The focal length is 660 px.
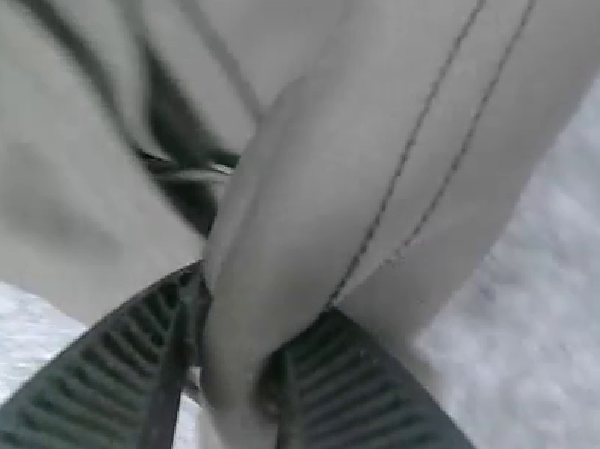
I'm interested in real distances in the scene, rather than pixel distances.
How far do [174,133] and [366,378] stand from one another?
0.302 ft

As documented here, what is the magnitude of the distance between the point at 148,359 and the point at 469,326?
13.4 cm

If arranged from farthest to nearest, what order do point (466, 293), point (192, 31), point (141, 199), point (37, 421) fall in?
1. point (466, 293)
2. point (141, 199)
3. point (192, 31)
4. point (37, 421)

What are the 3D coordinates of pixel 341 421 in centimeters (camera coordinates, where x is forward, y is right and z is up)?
(9.2, 0.6, -2.7)

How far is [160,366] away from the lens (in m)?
0.100

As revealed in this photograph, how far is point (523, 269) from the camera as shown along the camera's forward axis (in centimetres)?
20.1

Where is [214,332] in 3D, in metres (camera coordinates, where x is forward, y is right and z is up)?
(0.121, -0.016, -0.020)

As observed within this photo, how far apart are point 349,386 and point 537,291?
0.124 meters

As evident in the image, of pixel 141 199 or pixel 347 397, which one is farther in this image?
pixel 141 199

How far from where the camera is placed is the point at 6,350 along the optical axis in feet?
0.699

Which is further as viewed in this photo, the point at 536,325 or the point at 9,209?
the point at 536,325

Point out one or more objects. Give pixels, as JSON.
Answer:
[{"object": "shirt", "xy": [426, 88]}]

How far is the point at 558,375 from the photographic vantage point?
221mm

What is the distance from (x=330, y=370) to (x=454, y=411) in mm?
139

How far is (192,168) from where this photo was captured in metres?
0.172

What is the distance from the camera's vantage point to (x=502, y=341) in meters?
0.214

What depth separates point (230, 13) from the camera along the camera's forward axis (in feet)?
0.505

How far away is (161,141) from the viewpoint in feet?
0.557
